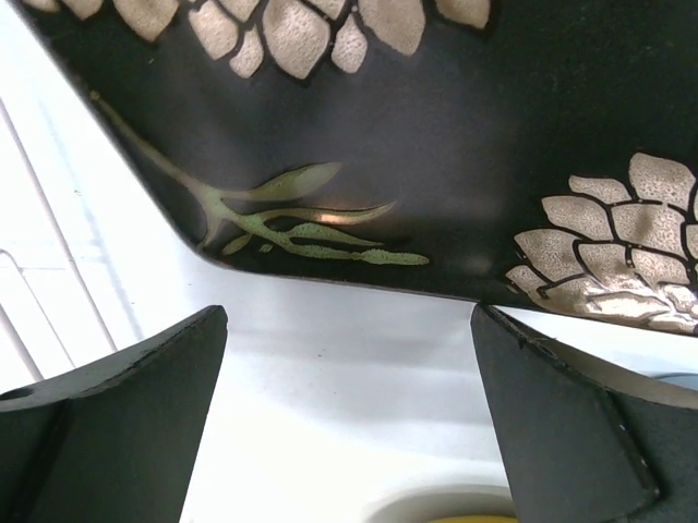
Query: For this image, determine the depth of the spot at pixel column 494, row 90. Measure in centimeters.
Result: 11.3
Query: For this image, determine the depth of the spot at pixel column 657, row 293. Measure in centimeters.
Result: 13.1
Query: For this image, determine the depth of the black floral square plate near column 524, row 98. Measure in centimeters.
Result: 11.2
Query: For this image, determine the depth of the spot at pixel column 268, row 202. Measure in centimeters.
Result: 14.0
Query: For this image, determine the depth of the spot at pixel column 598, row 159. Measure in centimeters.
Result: 11.7
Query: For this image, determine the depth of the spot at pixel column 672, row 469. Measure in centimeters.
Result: 5.6
